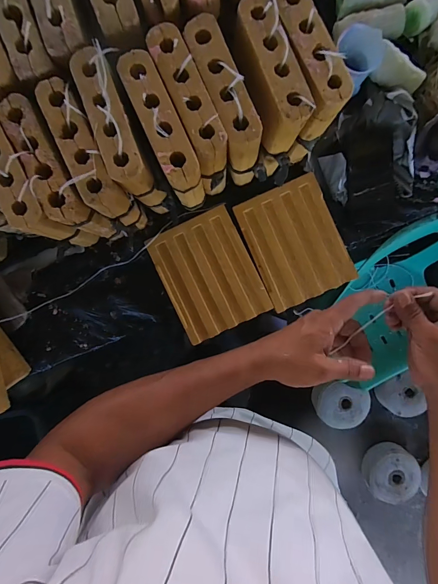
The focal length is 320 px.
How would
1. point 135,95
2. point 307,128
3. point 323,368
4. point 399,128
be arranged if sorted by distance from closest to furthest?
point 323,368 → point 135,95 → point 307,128 → point 399,128

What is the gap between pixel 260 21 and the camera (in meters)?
0.384

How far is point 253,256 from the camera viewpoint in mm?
575

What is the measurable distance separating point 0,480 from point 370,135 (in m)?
0.682

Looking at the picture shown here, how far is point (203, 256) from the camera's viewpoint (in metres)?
0.579

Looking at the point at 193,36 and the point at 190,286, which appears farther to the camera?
the point at 190,286

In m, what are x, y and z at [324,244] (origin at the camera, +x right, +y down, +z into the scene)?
(0.190, -0.086, 0.575)

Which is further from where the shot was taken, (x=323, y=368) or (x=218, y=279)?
(x=218, y=279)

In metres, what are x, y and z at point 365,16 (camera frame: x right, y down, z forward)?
(0.245, -0.460, 0.529)

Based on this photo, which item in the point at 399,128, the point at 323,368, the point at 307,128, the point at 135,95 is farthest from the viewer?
the point at 399,128

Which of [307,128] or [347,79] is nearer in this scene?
[347,79]

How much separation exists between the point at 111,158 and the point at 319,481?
0.421 m

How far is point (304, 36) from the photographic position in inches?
15.10

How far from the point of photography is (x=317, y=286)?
57.8 cm

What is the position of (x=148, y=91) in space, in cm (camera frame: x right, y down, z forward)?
(-8.5, -24.0, 38.1)

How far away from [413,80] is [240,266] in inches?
16.76

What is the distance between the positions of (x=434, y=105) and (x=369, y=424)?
1162 mm

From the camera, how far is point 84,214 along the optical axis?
422 mm

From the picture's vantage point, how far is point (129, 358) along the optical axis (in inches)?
43.09

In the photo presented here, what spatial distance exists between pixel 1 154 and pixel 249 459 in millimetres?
447

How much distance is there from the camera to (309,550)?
226mm

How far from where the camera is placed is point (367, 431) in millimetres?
1297

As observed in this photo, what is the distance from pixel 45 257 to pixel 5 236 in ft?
0.240
